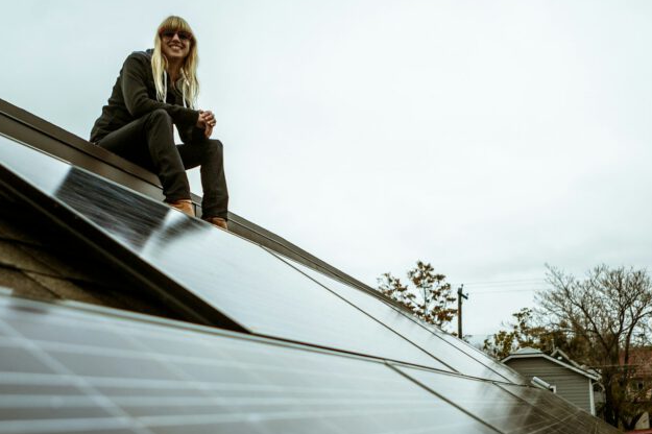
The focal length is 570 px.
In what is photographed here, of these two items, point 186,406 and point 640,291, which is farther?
point 640,291

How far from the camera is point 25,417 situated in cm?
71

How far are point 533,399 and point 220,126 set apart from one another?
51.2 metres

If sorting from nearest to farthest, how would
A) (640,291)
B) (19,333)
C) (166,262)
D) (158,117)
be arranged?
(19,333)
(166,262)
(158,117)
(640,291)

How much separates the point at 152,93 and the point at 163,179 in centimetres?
69

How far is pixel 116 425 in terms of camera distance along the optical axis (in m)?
0.79

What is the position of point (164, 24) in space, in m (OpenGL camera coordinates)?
(-1.15, 1.38, -4.38)

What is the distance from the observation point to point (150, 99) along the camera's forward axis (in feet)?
14.0

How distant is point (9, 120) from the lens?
4072 millimetres

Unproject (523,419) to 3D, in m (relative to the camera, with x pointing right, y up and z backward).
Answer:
(1.12, -1.15, -3.04)

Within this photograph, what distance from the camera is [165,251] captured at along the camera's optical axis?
225 centimetres

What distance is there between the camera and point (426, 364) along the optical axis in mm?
3382

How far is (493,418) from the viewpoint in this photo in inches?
96.5

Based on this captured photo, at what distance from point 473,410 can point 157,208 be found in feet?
6.95

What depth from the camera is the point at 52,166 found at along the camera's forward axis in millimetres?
2807

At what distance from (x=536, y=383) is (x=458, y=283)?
25958 millimetres

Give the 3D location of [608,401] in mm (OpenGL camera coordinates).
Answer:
(18509, -12050, -34691)

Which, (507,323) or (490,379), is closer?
(490,379)

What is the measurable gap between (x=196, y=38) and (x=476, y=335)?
45.6m

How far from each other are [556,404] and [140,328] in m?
6.44

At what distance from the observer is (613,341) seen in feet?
115

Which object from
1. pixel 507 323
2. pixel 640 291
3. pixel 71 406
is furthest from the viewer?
pixel 507 323

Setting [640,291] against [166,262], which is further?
[640,291]
